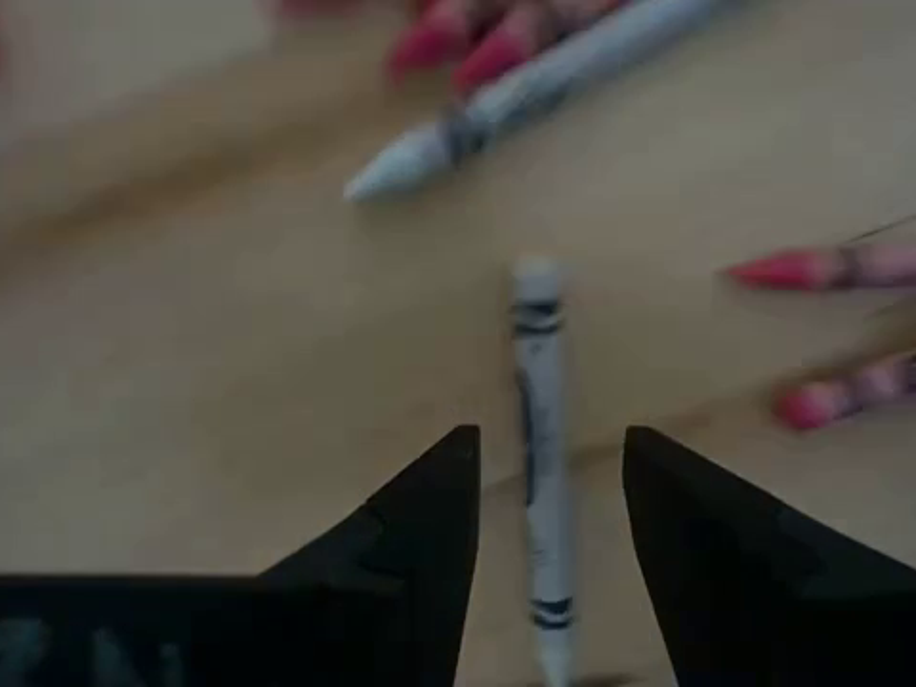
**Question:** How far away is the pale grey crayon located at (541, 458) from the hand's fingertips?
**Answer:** 1.6 cm.

